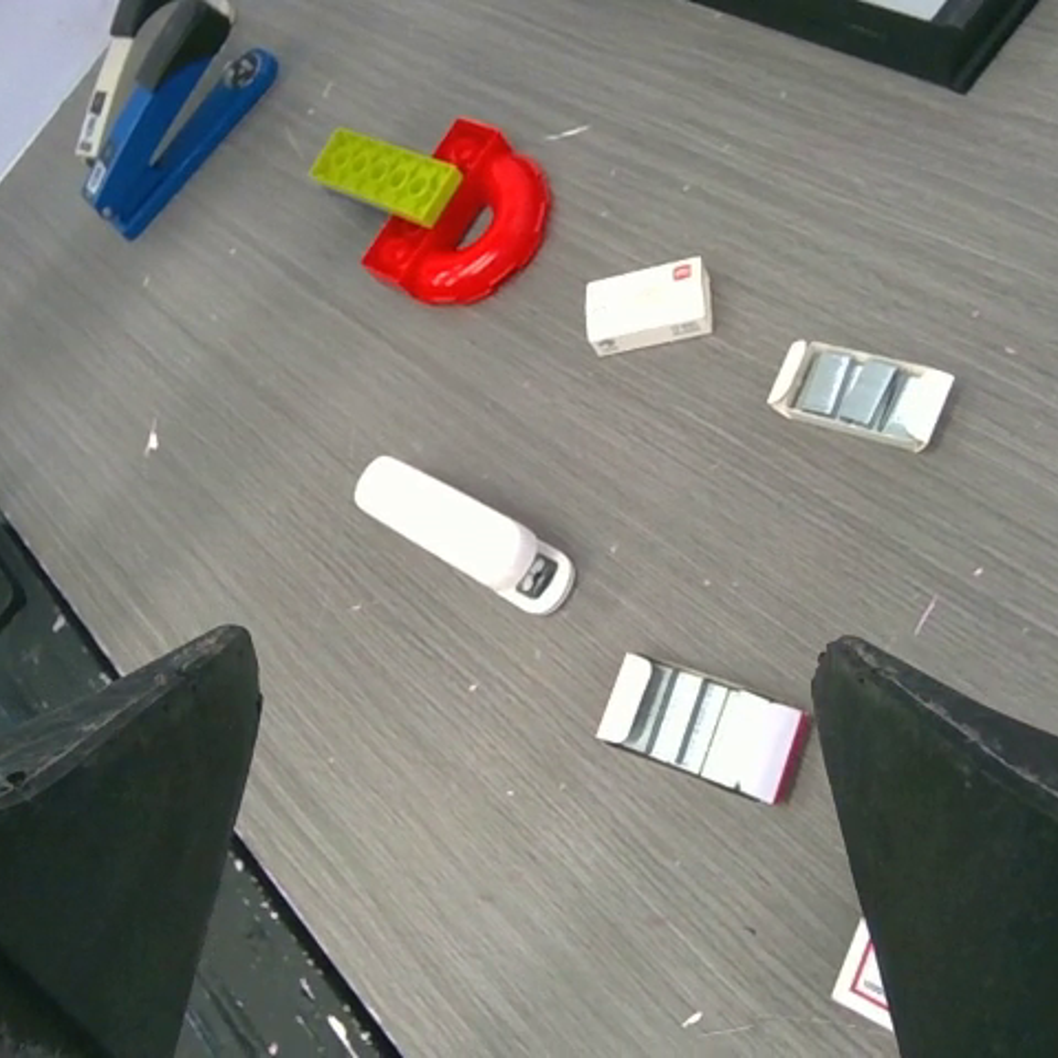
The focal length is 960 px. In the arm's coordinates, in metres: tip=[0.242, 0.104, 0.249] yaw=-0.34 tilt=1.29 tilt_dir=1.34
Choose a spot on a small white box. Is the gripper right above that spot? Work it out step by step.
Small white box: at (644, 307)
Going straight down, the gripper lands at: (775, 816)
Error right in the picture ≈ -0.034 m
Error up in the picture ≈ 0.218 m
Picture right, in the arm's axes = (cos(yaw), sin(yaw)) = (cos(-0.34), sin(-0.34)) = (0.943, -0.333)
Picture up, in the arm's axes = (-sin(yaw), cos(yaw)) = (0.333, 0.943)
Move = error right × picture right + error up × picture up = -0.034 × (0.943, -0.333) + 0.218 × (0.333, 0.943) = (0.041, 0.217) m
Target = tip + move = (0.242, 0.104) + (0.041, 0.217) = (0.283, 0.321) m
Length of the move = √(0.041² + 0.217²) = 0.221 m
Lined up (within 0.02 m)? 0.221 ≥ 0.02, so no
